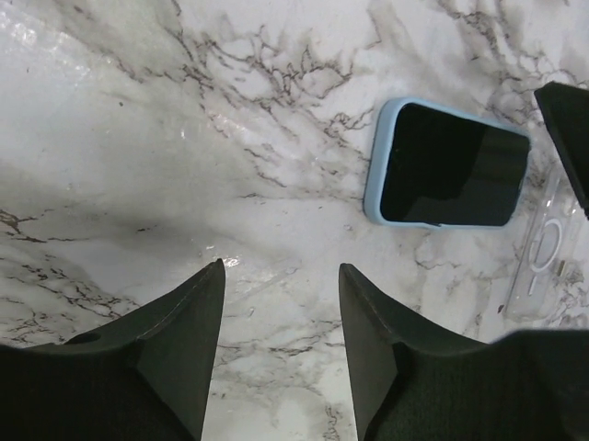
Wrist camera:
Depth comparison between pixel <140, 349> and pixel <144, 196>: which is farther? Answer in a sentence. I'd go with pixel <144, 196>.
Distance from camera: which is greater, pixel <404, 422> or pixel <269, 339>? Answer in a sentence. It would be pixel <269, 339>.
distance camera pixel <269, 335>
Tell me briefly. 20.7 cm or so.
